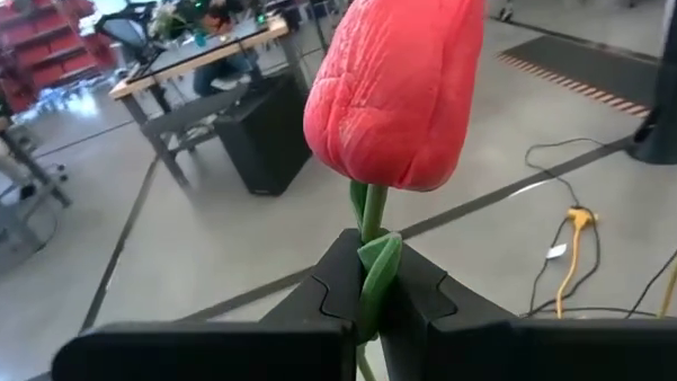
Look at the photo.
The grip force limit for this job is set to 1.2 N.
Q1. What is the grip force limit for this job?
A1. The grip force limit is 1.2 N.

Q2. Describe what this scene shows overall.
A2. A black gripper holds a red tulip with a green stem and leaves, which looks artificial. Behind it is an indoor workspace with a smooth grey floor marked by dark lines. A desk stands in the background, and cables lie on the floor to the right.

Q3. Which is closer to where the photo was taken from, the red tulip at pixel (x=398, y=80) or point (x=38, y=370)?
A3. The red tulip at pixel (x=398, y=80).

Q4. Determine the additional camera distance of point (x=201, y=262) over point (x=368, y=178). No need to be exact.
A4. 2.0 metres.

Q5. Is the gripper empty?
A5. No, it is holding something.

